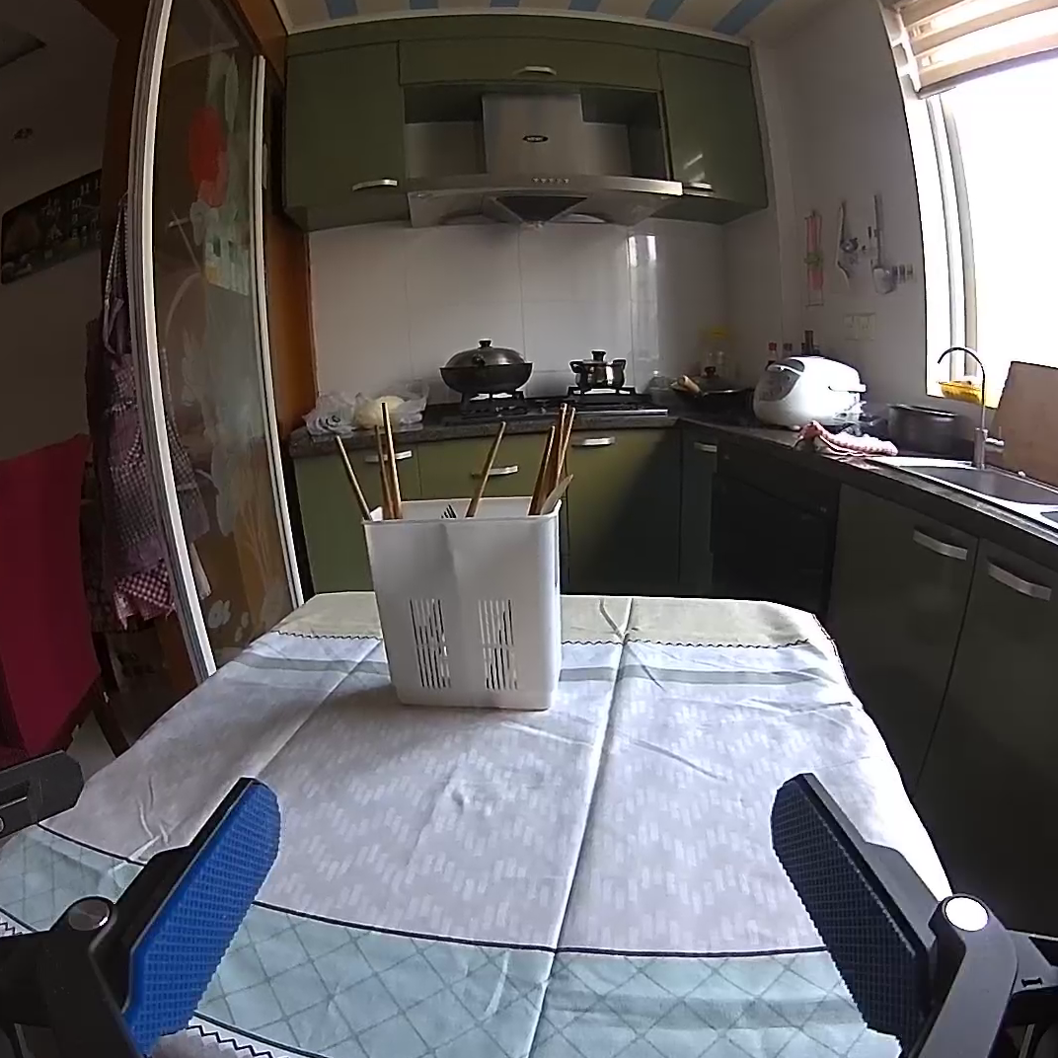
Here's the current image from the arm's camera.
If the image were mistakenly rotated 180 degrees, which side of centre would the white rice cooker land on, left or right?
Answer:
left
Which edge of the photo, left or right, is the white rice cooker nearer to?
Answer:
right
